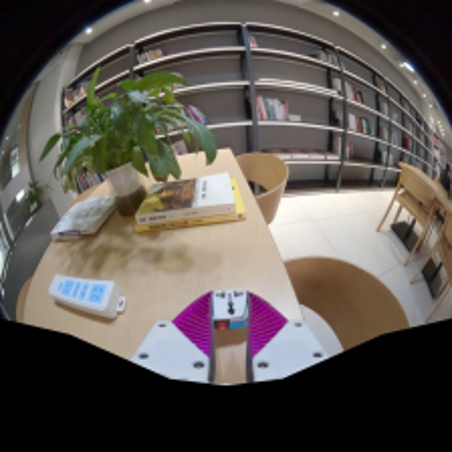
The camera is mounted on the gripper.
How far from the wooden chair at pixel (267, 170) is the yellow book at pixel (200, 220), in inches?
21.4 inches

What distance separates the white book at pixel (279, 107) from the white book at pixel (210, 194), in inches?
64.7 inches

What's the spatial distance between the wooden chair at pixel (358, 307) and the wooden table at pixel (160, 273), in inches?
14.0 inches

